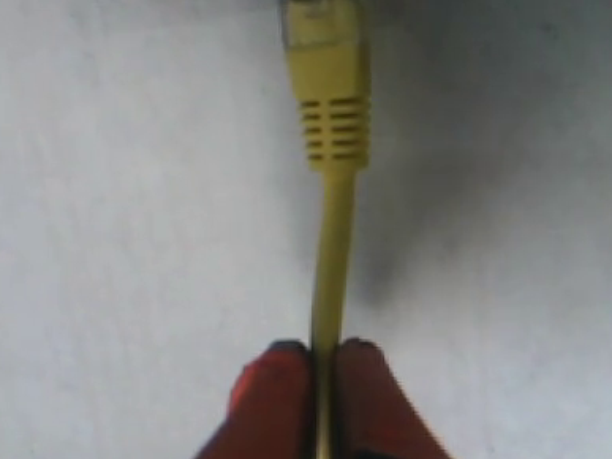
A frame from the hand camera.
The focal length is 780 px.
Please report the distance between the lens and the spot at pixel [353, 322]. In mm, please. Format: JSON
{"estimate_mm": 145}
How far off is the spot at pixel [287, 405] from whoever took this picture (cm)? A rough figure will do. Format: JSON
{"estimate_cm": 9}
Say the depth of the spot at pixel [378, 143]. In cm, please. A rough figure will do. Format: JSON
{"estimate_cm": 13}
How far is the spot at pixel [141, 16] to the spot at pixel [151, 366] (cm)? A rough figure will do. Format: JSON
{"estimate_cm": 7}
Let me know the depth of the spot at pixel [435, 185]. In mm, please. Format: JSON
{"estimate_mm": 133}
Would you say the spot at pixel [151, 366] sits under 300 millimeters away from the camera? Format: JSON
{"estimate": true}
